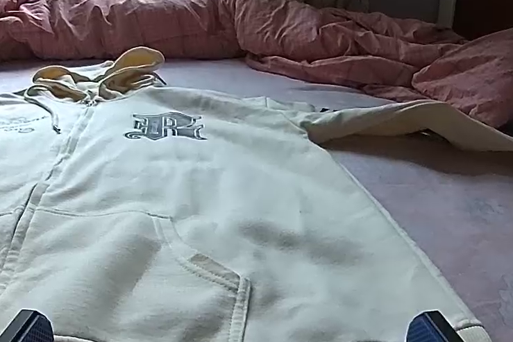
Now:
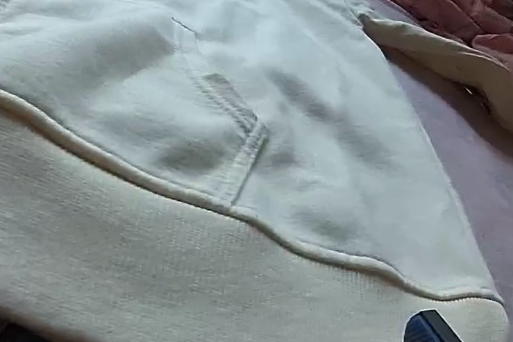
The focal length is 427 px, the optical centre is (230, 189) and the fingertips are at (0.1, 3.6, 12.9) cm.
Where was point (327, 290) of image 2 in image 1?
out of view
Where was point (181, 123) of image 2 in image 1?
[185, 308]
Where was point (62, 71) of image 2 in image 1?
[91, 307]
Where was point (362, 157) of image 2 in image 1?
[335, 262]
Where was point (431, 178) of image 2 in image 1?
[398, 251]
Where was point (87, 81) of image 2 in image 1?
[109, 304]
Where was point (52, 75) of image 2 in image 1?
[86, 313]
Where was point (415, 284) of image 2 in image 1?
out of view
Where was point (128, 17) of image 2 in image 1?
[116, 234]
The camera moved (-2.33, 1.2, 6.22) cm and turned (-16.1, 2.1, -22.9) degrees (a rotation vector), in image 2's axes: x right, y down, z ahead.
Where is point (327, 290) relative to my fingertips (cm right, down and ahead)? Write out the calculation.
Match in image 1: out of view, so can't triangulate
Depth by eye ≈ 14.9 cm
Right of the camera = (x - centre x) × depth / focal length = (327 - 230) × 14.9 / 427 = 3.4 cm
Down from the camera = (y - centre y) × depth / focal length = (290 - 189) × 14.9 / 427 = 3.5 cm
Offset = (right, down, depth) - fingertips = (3.4, 3.5, 14.9) - (0.1, 3.6, 12.9) = (3.3, -0.1, 2.0) cm
Would the fingertips close on that exact spot? no
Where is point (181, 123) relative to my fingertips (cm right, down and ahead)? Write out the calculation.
Match in image 1: (185, 308)
Lens distortion: too large to triangulate
Depth by eye ≈ 17.1 cm
Right of the camera = (x - centre x) × depth / focal length = (181 - 230) × 17.1 / 427 = -2.0 cm
Down from the camera = (y - centre y) × depth / focal length = (123 - 189) × 17.1 / 427 = -2.6 cm
Offset = (right, down, depth) - fingertips = (-2.0, -2.6, 17.1) - (0.1, 3.6, 12.9) = (-2.1, -6.2, 4.2) cm
Would the fingertips close on that exact spot? no
